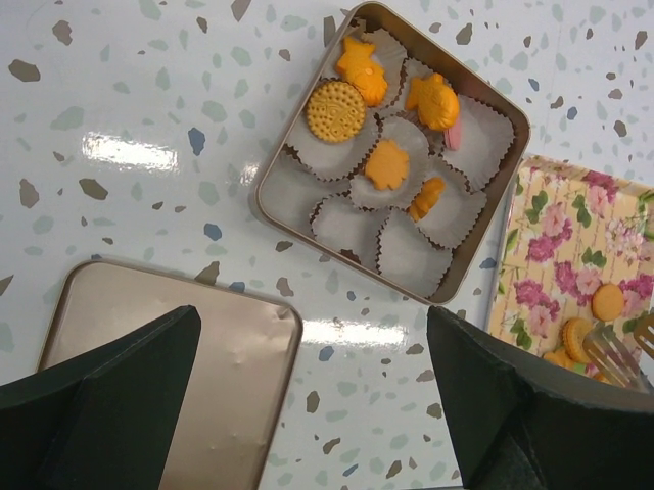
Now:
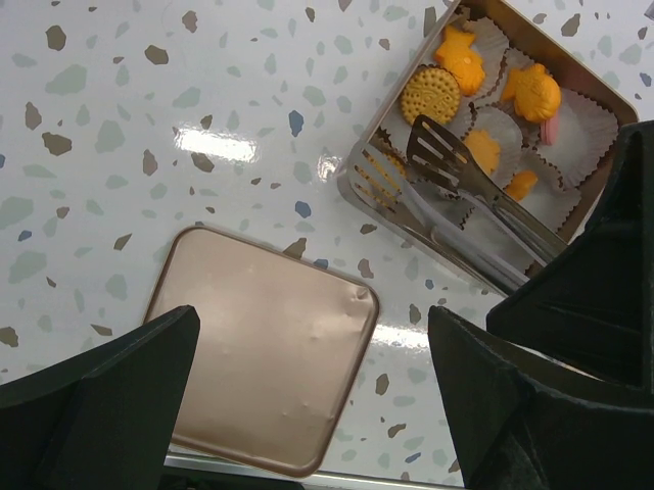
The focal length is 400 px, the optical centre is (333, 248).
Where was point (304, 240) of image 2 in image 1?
[216, 264]
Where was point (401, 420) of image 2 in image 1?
[335, 434]
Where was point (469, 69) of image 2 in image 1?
[371, 80]
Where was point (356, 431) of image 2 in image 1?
[290, 453]
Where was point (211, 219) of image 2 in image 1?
[109, 251]
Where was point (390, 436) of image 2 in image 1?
[326, 452]
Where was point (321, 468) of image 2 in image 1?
out of view
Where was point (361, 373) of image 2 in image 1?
[289, 393]
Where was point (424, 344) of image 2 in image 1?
[352, 356]
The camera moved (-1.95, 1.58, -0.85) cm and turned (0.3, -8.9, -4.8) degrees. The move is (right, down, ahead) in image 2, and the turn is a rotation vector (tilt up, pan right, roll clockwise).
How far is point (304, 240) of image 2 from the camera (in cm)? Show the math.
In image 1: (216, 264)
Lens distortion: small
With the camera's turn undone = (216, 264) rotated by (-0.3, 8.9, 4.8) degrees = (280, 259)
Parallax in x = 280 - 304 = -24 px
Pixels from centre = 280 - 333 = -53 px
Depth = (focal length * move right - pixels from centre * move ahead) / parallax = (400 * (-1.95) - (-53) * (-0.85)) / (-24) = (-780 - 45.05) / (-24) = -825.05 / (-24) = 34.4 cm
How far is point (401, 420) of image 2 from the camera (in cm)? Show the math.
In image 1: (335, 434)
Lens distortion: small
With the camera's turn undone = (335, 434) rotated by (-0.3, 8.9, 4.8) degrees = (382, 441)
Parallax in y = 441 - 420 = 21 px
Pixels from centre = 441 - 248 = 193 px
Depth = (focal length * move down - pixels from centre * move ahead) / parallax = (400 * 1.58 - 193 * (-0.85)) / 21 = (632 - (-164.05)) / 21 = 796.05 / 21 = 37.9 cm
